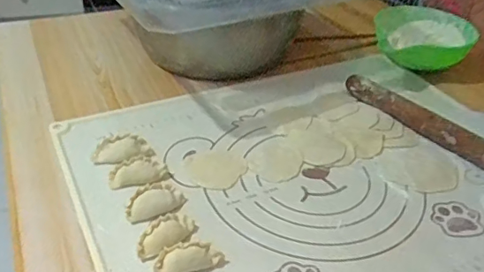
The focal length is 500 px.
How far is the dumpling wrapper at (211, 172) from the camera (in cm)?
54.2
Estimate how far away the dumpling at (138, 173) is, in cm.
51.4
